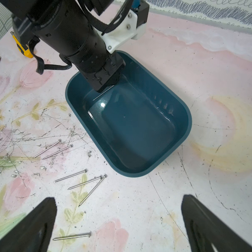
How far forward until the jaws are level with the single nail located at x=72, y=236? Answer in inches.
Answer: The fingertips would come level with the single nail located at x=72, y=236 after a forward move of 3.3 inches.
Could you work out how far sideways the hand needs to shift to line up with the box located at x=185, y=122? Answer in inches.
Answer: I need to move sideways to line up with the box located at x=185, y=122, and the move is 4.7 inches to the right.
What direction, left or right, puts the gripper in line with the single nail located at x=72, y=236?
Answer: To line up with the single nail located at x=72, y=236, the gripper must shift left.
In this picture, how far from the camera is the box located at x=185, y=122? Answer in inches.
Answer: Seen from the camera, the box located at x=185, y=122 lies at a depth of 9.8 inches.
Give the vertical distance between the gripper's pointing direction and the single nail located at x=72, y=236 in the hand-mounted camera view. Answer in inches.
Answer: Viewed through the wrist-mounted camera, the single nail located at x=72, y=236 is displaced vertically from the gripper's boresight by 8.2 inches down.
